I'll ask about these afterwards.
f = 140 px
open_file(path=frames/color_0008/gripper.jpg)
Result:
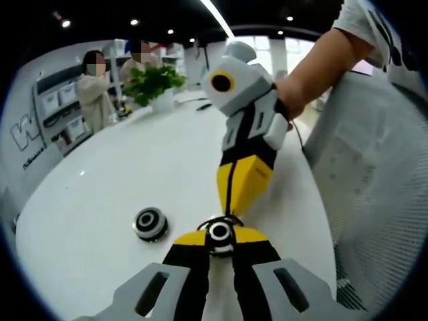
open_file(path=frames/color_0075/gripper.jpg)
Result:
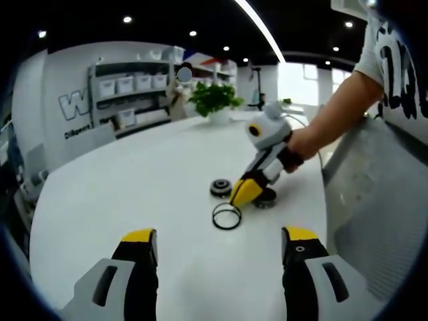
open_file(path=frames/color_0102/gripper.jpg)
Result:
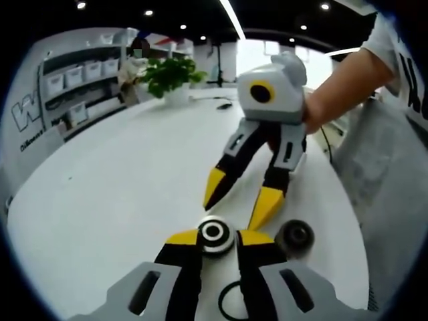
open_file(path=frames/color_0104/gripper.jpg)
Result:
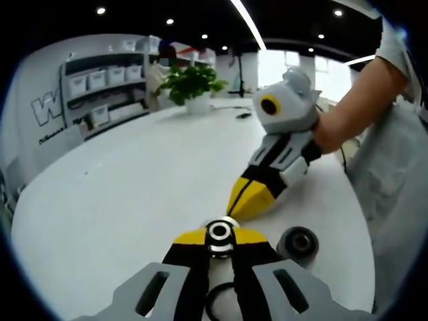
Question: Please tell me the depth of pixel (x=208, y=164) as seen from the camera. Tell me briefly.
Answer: Roughly 26.9 cm.

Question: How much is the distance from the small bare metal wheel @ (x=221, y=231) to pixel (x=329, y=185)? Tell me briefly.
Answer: Around 19.8 cm.

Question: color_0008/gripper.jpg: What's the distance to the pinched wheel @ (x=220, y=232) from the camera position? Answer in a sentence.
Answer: Its depth is about 12.3 cm.

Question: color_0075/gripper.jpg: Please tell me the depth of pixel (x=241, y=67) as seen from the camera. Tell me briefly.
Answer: About 417.0 cm.

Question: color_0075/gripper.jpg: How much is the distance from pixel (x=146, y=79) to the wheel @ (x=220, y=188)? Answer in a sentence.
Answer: My estimate is 235.7 cm.

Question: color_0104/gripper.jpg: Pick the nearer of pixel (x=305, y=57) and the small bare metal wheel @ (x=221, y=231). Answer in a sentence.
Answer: The small bare metal wheel @ (x=221, y=231) is closer to the camera.

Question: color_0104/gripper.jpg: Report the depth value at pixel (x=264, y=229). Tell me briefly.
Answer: 14.1 cm.

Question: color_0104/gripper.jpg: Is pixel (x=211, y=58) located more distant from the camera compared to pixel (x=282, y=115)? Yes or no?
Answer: Yes.

